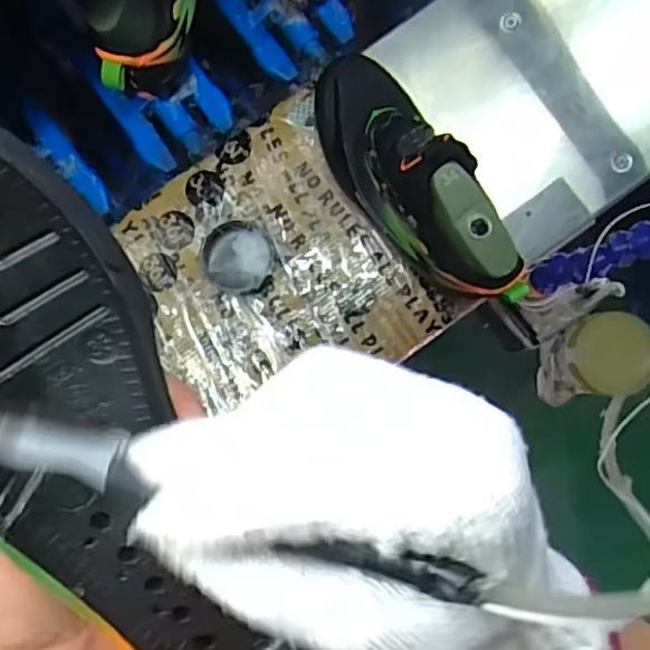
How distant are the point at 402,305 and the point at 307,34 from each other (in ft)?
0.885

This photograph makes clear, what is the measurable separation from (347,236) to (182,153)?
0.180 m

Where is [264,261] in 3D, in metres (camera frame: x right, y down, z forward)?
(-0.052, -0.053, 0.567)

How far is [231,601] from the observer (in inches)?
7.43

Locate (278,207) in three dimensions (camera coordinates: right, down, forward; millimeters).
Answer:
(-40, -102, 579)

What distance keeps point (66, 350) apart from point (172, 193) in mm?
376

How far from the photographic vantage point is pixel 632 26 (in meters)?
0.907

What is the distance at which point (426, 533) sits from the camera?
6.60 inches

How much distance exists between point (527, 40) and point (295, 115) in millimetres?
215

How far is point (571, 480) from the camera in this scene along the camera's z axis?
1210 millimetres

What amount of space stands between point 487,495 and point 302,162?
1.491 ft

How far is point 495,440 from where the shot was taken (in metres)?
0.185

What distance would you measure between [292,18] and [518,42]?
0.207 metres

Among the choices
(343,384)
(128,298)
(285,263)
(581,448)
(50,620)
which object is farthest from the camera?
(581,448)

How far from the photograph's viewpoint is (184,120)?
0.619 meters

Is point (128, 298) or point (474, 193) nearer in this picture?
point (128, 298)

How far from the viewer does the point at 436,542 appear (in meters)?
0.168

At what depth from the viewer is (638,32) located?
90.0 centimetres

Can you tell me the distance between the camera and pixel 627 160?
575 millimetres

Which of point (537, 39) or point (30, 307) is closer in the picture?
point (30, 307)

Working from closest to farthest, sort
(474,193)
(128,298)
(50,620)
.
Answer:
(128,298)
(50,620)
(474,193)

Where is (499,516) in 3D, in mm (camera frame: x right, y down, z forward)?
(44, 48, 168)

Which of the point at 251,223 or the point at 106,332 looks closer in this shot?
the point at 106,332
